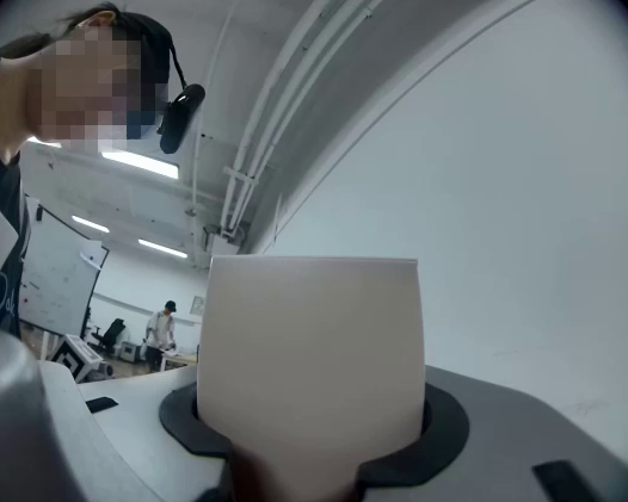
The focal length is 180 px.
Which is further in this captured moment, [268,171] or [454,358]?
[268,171]

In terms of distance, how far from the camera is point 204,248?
3.389 metres

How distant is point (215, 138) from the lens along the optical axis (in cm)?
202.3

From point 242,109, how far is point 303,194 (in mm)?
1522

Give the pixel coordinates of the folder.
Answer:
(314,346)

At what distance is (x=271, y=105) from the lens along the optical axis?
1491 millimetres

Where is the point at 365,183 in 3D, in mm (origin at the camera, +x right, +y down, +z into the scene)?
(209, -276, 702)

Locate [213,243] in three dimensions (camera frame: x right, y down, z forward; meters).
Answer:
(-1.859, -0.157, 3.068)

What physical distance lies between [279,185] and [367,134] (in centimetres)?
164.3

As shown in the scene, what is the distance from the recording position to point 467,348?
24.2cm

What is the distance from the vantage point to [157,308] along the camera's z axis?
3.578m

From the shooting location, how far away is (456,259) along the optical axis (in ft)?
1.063

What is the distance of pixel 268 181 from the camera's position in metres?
2.678

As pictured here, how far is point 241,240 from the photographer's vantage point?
3203 millimetres

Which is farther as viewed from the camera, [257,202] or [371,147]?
[257,202]

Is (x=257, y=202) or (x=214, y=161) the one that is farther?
(x=257, y=202)

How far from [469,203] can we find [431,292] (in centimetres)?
21.8

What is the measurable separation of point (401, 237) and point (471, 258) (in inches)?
7.69
